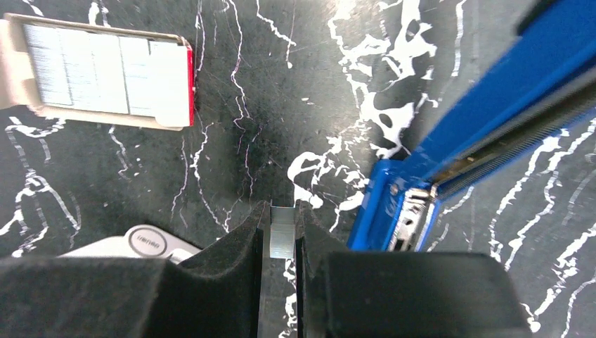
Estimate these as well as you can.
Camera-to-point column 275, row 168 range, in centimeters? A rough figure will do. About 17 centimeters
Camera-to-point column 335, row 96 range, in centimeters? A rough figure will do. About 15 centimeters
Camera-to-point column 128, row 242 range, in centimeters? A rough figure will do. About 16 centimeters
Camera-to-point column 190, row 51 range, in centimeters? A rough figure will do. About 13 centimeters
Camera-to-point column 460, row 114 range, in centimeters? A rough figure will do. About 11 centimeters
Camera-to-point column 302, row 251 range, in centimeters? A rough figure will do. About 8 centimeters
